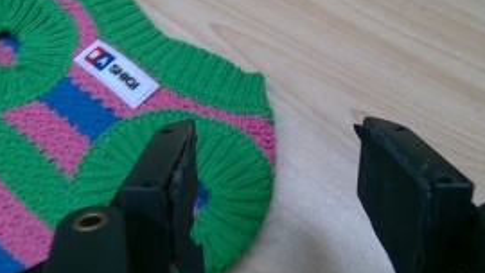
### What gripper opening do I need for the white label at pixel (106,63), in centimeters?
1.4 centimeters.

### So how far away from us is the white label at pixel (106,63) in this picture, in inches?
6.4 inches.

